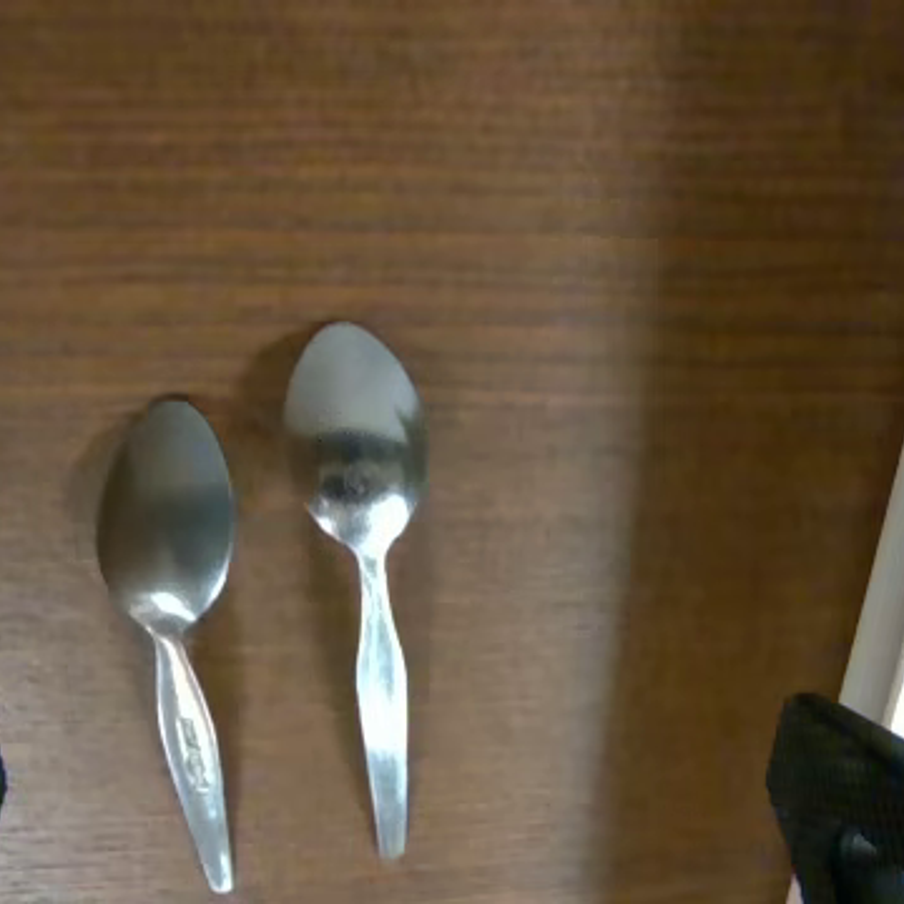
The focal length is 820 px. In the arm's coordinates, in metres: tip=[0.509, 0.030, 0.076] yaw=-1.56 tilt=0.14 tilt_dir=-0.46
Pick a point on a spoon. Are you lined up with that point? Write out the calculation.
Spoon: pixel (352, 410)
Spot straight below the gripper: (365, 500)
Gap right in the picture ≈ -0.003 m
Gap up in the picture ≈ 0.018 m
Picture right, in the arm's axes = (cos(yaw), sin(yaw)) = (cos(-1.56), sin(-1.56)) = (0.011, -1.000)
Picture up, in the arm's axes = (-sin(yaw), cos(yaw)) = (1.000, 0.011)
Move = gap right · picture right + gap up · picture up = -0.003 · (0.011, -1.000) + 0.018 · (1.000, 0.011) = (0.018, 0.003) m
New position = tip + move = (0.509, 0.030) + (0.018, 0.003) = (0.527, 0.033) m
Length of the move = √(0.018² + 0.003²) = 0.018 m
Lined up (within 0.02 m)? 0.018 < 0.02, so yes
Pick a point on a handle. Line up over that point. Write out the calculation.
Handle: pixel (179, 701)
Spot straight below the gripper: (365, 500)
Gap right in the picture ≈ -0.042 m
Gap up in the picture ≈ -0.048 m
Picture right, in the arm's axes = (cos(yaw), sin(yaw)) = (cos(-1.56), sin(-1.56)) = (0.011, -1.000)
Picture up, in the arm's axes = (-sin(yaw), cos(yaw)) = (1.000, 0.011)
Move = gap right · picture right + gap up · picture up = -0.042 · (0.011, -1.000) + (-0.048) · (1.000, 0.011) = (-0.048, 0.041) m
New position = tip + move = (0.509, 0.030) + (-0.048, 0.041) = (0.461, 0.071) m
Length of the move = √((-0.048)² + 0.041²) = 0.063 m
Lined up before the move (within 0.02 m)? 0.063 ≥ 0.02, so no
